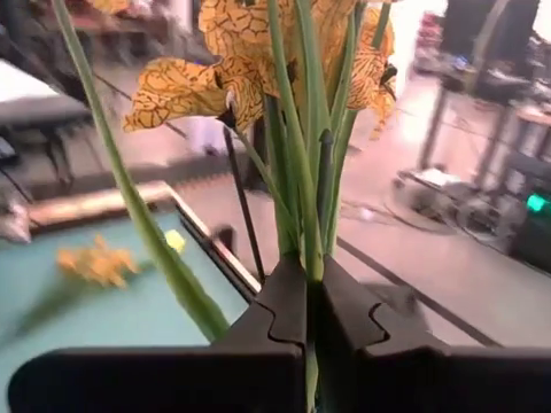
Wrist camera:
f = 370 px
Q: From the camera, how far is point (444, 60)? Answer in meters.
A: Estimated at 2.554 m.
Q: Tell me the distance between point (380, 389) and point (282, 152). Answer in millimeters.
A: About 71 mm, straight-line.
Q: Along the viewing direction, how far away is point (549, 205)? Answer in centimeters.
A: 214.6 cm, roughly.
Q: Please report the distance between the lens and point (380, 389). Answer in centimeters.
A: Point (380, 389) sits about 5.3 cm away.
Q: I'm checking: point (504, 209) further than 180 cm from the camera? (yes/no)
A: yes
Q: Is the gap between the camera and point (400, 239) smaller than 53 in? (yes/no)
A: no
